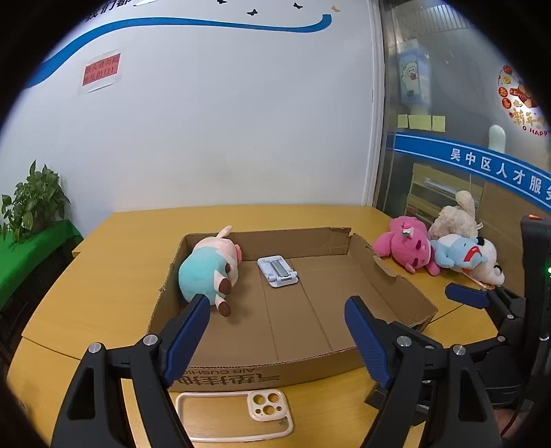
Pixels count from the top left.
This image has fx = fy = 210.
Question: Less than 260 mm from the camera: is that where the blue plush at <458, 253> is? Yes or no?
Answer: No

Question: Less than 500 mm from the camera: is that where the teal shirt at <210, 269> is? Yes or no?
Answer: Yes

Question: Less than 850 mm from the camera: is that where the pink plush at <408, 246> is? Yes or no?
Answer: Yes

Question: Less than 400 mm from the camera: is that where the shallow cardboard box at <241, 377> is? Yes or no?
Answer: Yes

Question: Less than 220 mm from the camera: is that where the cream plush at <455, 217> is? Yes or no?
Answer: No

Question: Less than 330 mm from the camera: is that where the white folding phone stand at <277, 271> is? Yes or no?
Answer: No

